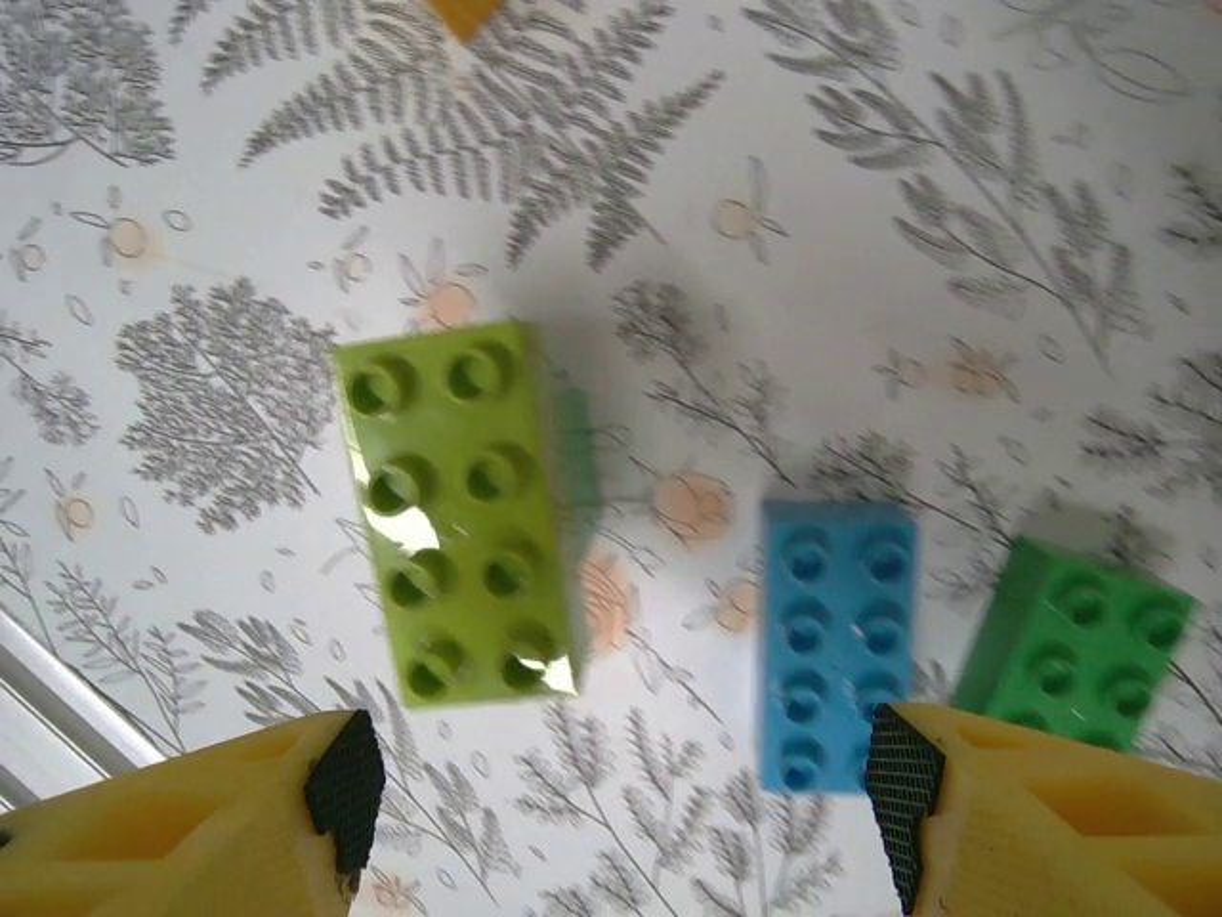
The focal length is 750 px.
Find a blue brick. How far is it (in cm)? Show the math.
Location: (835, 640)
Opposite edges: (758, 646), (911, 650)
Span in the image = √((911 - 758)² + (650 - 646)²) = 153 px
True span ≈ 3.2 cm
Depth = focal length · true span / span in the image = 750 · 3.2 / 153 = 15.7 cm
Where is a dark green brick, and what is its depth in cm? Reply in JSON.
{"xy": [1070, 640], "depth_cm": 15.4}
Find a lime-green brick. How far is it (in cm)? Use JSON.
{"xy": [459, 512], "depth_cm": 12.0}
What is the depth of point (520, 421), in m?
0.12
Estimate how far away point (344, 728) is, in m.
0.08
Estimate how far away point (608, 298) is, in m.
0.17
